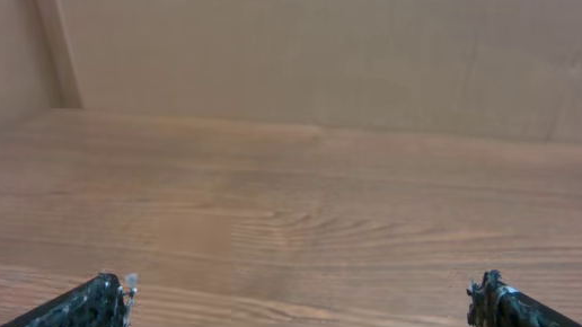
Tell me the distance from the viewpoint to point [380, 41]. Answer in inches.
21.8 inches.
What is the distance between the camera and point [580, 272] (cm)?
32.6 centimetres.
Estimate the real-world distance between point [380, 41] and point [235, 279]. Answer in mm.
412 millimetres.
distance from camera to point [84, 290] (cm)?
8.3 centimetres.
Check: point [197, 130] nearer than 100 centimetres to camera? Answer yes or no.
Yes.
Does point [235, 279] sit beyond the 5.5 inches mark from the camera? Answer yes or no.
Yes.
